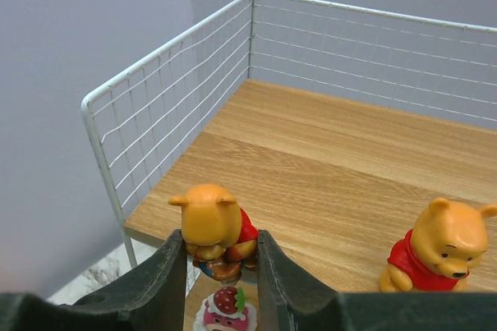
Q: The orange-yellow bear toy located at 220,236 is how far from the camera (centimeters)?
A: 11.4
